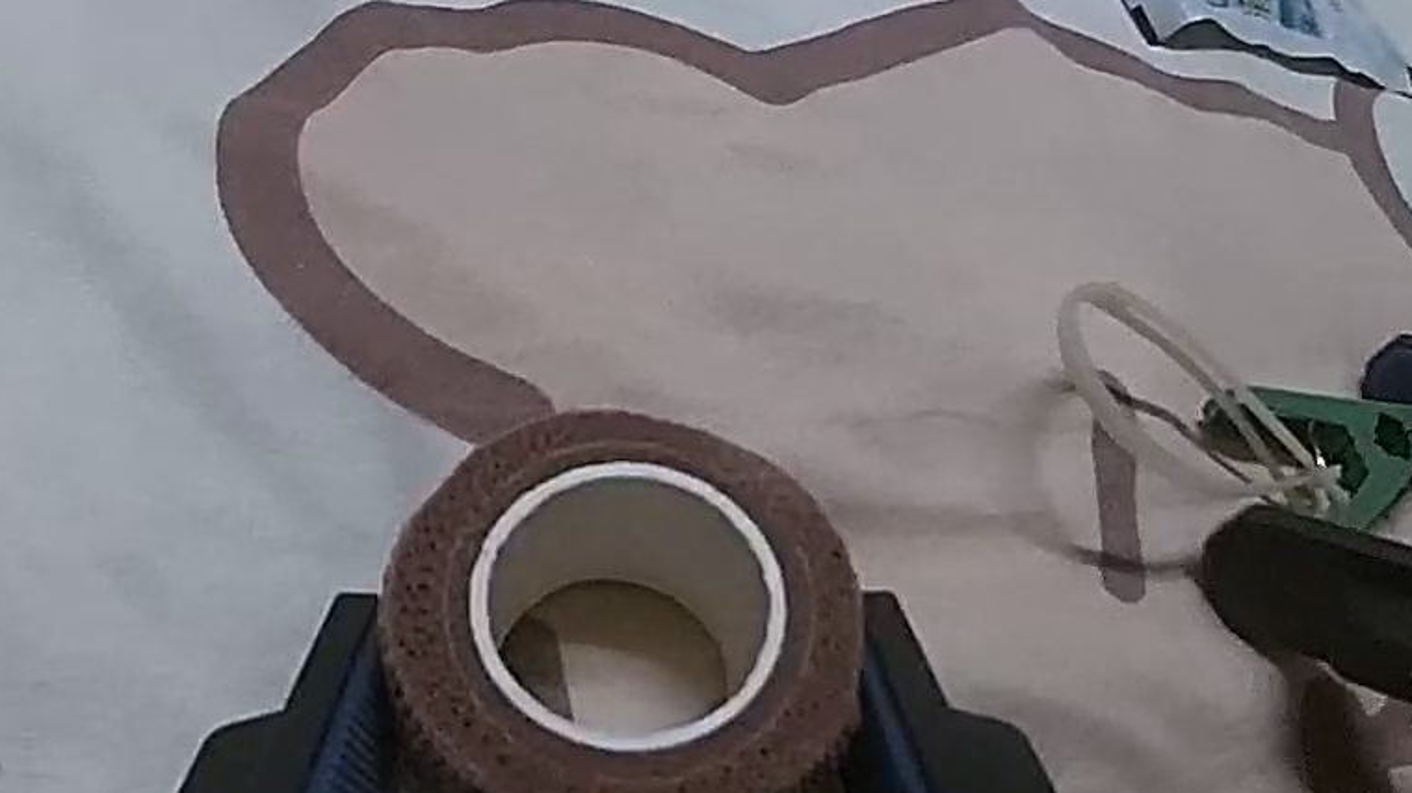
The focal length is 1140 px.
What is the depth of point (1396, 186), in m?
0.208
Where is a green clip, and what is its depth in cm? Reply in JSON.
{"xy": [1373, 442], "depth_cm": 14.9}
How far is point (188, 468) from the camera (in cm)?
12.3
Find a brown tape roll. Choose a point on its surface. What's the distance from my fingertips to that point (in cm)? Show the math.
Where the fingertips would meet: at (601, 633), depth ≈ 13.1 cm
Brown tape roll: at (671, 509), depth ≈ 11.2 cm
Forward = object depth - fingertip depth = 11.2 - 13.1 = -1.9 cm
Right of the fingertips ≈ 0.7 cm
Down from the fingertips ≈ -1.8 cm
Total distance = √(forward² + right² + down²) = √((-1.9)² + 0.7² + (-1.8)²) = 2.7 cm
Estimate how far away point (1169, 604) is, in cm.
13.5
